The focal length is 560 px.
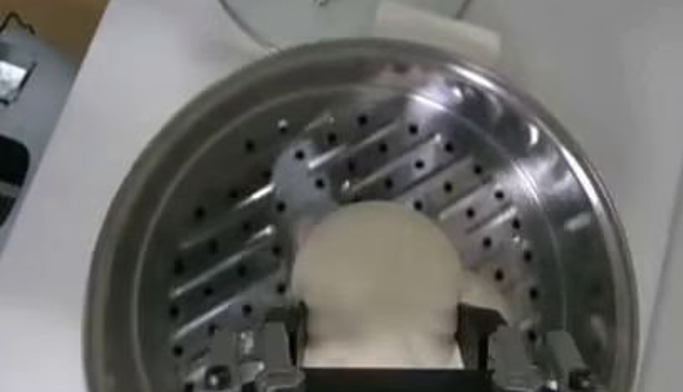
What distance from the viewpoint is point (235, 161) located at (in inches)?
14.40

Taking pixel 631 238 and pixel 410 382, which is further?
pixel 631 238

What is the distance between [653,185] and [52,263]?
1.878 feet

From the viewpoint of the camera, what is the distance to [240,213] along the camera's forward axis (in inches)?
14.24

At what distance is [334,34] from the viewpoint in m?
0.549

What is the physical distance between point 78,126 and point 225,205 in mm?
236

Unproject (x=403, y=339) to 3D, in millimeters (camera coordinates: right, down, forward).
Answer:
(25, 57, 222)

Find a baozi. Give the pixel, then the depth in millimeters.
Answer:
(375, 283), 228 millimeters

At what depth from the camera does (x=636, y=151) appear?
551 mm

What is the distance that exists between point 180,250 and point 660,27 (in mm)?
534

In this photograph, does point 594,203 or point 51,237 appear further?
point 51,237

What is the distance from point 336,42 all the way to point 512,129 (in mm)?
123

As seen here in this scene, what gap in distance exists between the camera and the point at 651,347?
0.518m

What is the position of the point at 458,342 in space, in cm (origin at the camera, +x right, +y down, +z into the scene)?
(4.8, 6.0, 22.5)

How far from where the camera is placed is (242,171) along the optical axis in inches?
14.40

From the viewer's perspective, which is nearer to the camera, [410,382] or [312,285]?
[410,382]

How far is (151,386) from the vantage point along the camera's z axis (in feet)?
1.102

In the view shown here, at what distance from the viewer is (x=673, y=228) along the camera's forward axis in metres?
0.543
